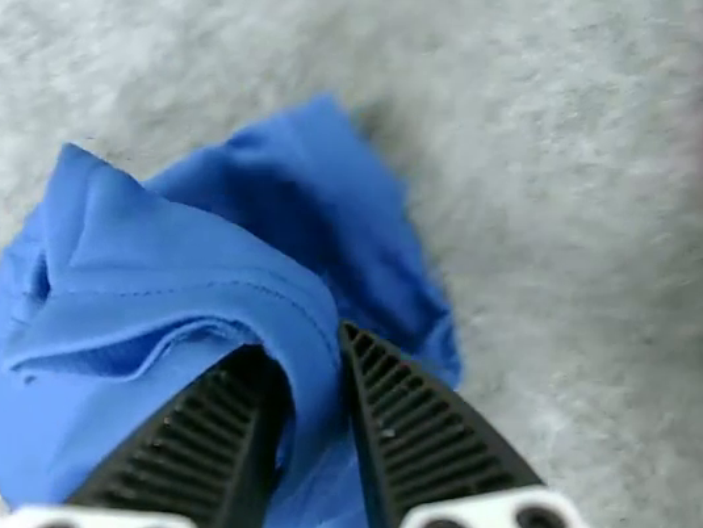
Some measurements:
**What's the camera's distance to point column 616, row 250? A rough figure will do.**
About 9 in.

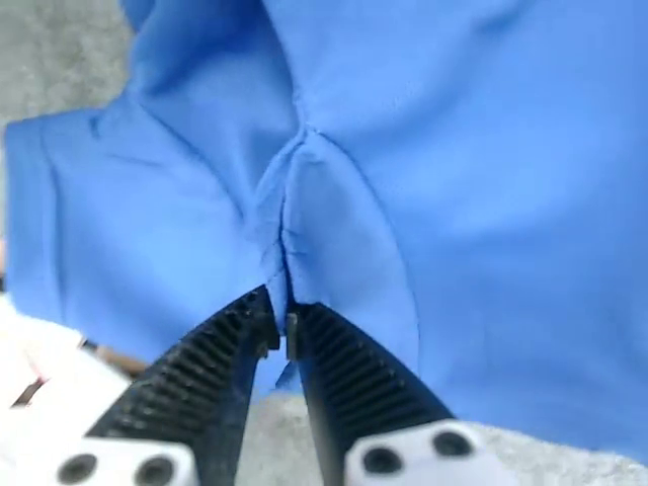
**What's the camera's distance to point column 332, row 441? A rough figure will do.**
About 3 in.

